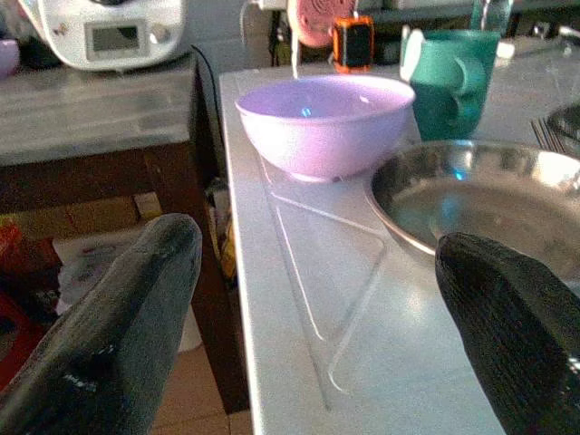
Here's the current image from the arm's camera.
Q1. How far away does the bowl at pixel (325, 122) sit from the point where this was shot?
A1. It's roughly 24.2 cm from the lens.

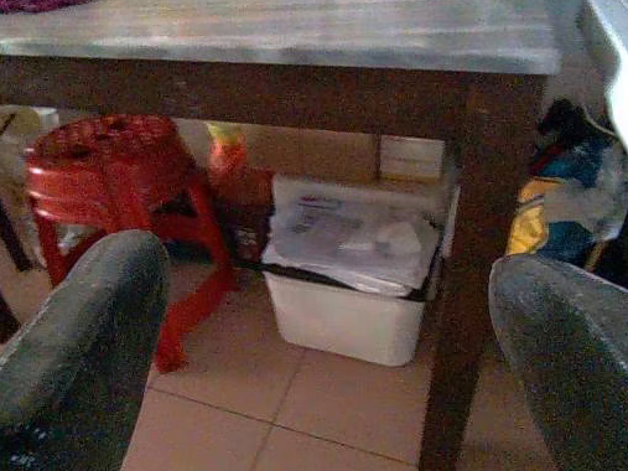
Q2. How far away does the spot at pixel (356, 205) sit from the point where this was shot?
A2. It's roughly 105.2 cm from the lens.

